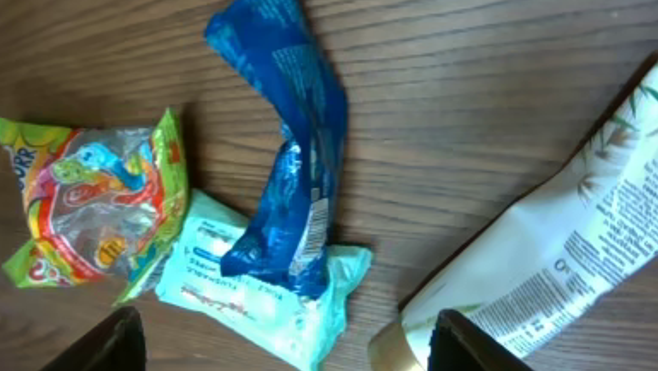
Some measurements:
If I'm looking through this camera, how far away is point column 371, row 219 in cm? 33.1cm.
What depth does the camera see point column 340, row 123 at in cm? 30.6cm.
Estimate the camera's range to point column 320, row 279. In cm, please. 31.4cm.
